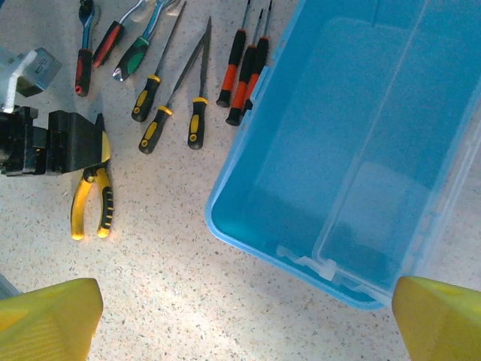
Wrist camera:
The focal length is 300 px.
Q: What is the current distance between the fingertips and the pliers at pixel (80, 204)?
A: 34.2 cm
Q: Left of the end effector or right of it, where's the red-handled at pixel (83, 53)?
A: Left
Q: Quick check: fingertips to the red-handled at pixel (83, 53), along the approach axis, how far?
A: 37.1 cm
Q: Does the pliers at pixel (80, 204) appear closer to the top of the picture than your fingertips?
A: Yes
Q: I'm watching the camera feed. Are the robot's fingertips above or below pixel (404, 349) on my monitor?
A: Above
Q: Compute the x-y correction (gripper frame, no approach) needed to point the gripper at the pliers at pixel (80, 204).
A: Left 20.6 cm, down 11.4 cm
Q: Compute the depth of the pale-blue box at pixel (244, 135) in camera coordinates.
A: 25.0 cm
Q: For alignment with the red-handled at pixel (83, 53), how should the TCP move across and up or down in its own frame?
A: Left 22.1 cm, up 5.5 cm
